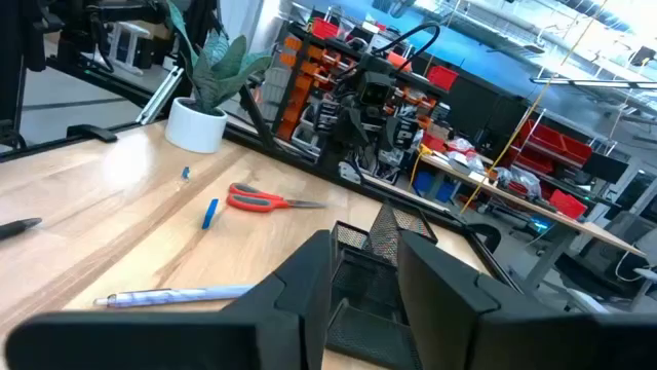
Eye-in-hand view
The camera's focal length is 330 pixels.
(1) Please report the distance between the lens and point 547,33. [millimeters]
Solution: 4192 mm.
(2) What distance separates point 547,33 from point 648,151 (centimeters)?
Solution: 206.0 cm.
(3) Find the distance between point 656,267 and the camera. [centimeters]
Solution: 246.0 cm.
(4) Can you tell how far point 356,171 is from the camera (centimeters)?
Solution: 77.8 cm.
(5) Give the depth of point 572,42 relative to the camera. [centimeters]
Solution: 411.3 cm.
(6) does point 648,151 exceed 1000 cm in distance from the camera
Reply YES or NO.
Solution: NO.
